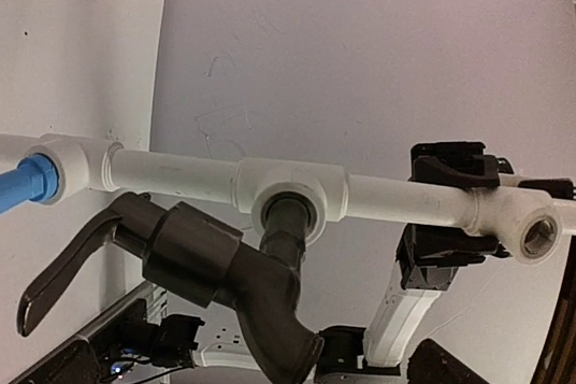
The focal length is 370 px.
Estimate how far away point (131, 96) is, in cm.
60.7
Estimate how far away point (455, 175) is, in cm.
20.8
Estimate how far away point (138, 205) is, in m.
0.116
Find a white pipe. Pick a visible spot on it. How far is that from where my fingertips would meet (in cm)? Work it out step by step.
Where the fingertips would meet: at (257, 361), depth ≈ 9.4 cm
White pipe: at (169, 174), depth ≈ 21.1 cm
Forward = object depth − fingertip depth = 21.1 − 9.4 = 11.7 cm
Right of the fingertips ≈ -5.2 cm
Down from the fingertips ≈ -5.3 cm
Total distance = √(forward² + right² + down²) = √(11.7² + (-5.2)² + (-5.3)²) = 13.9 cm
